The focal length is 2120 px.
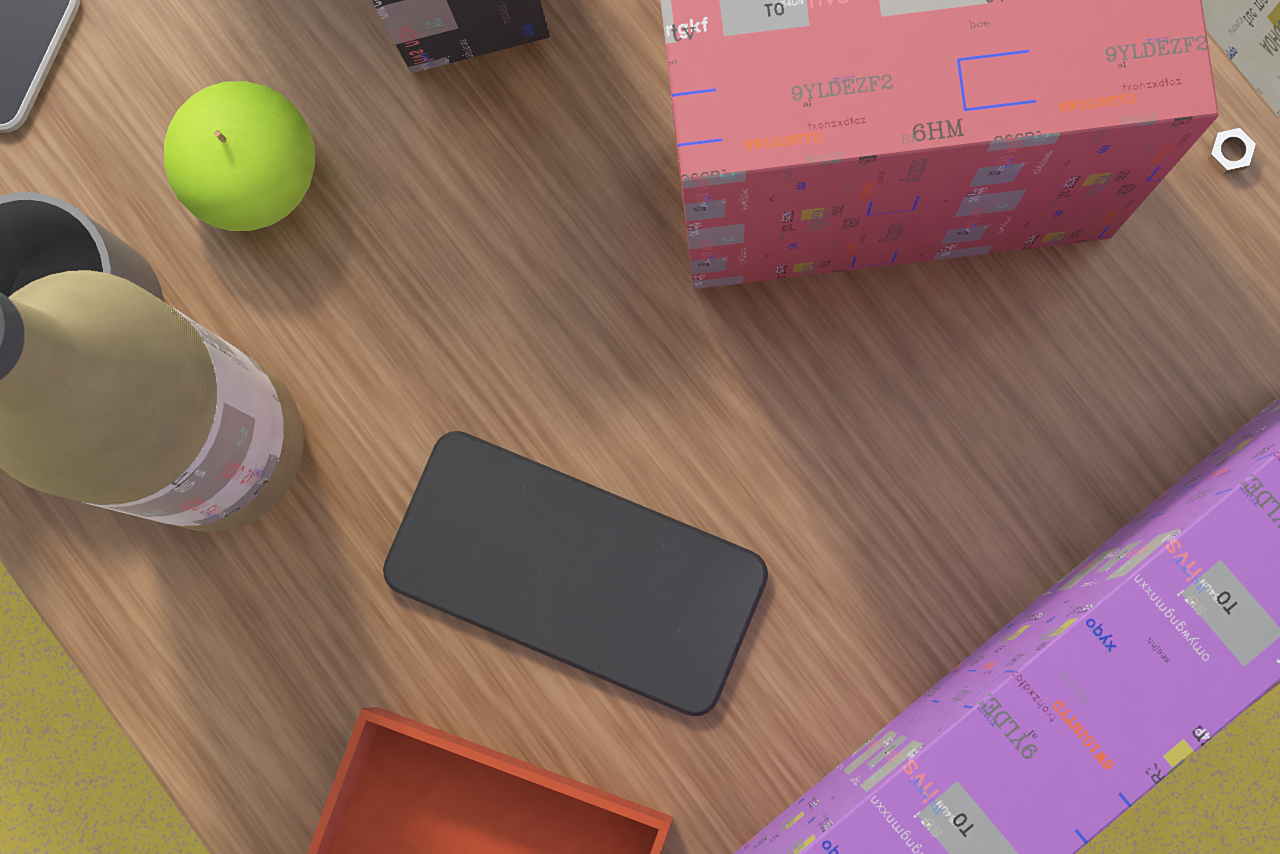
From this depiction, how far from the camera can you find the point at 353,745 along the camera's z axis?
83.4 cm

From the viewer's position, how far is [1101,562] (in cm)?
79.4

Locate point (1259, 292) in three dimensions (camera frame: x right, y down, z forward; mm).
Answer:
(257, -56, 878)

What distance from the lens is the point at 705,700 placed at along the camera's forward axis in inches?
33.90

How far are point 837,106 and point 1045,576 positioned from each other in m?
0.264

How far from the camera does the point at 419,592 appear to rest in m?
0.871

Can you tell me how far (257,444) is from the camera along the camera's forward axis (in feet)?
2.649

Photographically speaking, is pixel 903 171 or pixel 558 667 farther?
pixel 558 667

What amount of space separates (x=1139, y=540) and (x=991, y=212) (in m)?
0.136

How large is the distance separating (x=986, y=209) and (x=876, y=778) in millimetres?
225

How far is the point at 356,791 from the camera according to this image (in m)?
0.868

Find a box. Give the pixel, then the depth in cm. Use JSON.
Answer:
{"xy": [923, 126], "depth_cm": 68.8}

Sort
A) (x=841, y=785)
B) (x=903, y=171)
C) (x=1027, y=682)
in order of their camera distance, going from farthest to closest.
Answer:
(x=841, y=785)
(x=903, y=171)
(x=1027, y=682)

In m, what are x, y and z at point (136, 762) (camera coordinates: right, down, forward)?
(-0.407, 0.271, 1.715)

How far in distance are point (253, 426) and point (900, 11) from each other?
0.287 meters

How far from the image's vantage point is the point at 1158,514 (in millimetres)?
796

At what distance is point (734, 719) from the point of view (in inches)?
34.17

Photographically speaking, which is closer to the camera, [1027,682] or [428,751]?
[1027,682]
